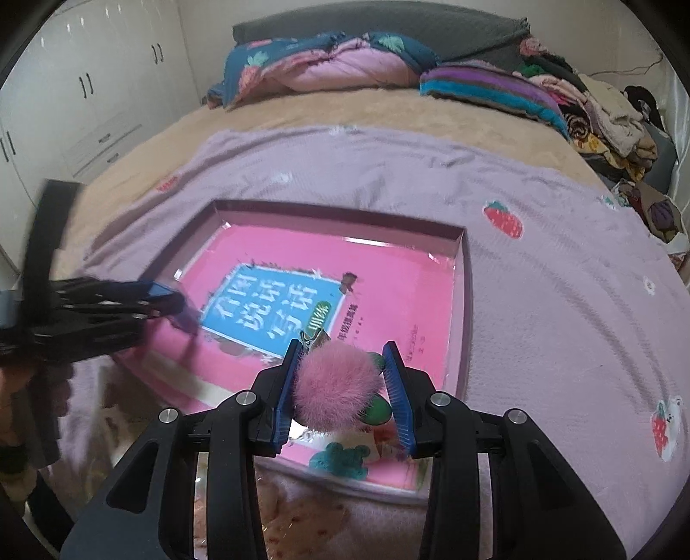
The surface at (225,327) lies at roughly 21.8 centimeters from the camera.
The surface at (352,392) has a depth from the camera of 9.6 centimeters.
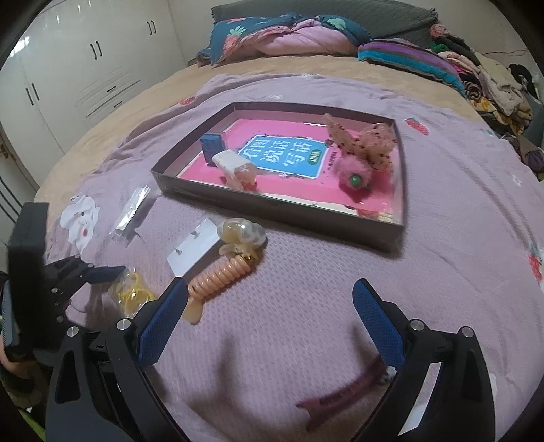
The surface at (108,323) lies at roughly 15.8 centimeters from the camera.
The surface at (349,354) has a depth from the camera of 12.8 centimeters.
